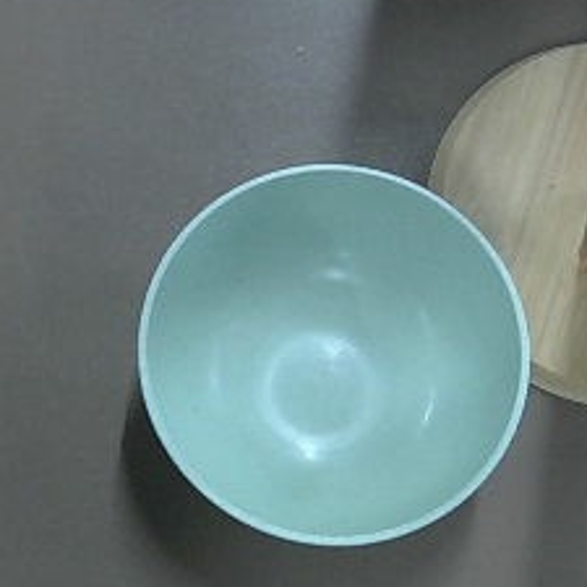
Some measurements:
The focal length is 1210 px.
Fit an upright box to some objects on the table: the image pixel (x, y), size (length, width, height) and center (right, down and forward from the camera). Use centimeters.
1. light green bowl: [330, 353], [13.1, 12.9, 5.2], [1.3, 2.6, 44.1] cm

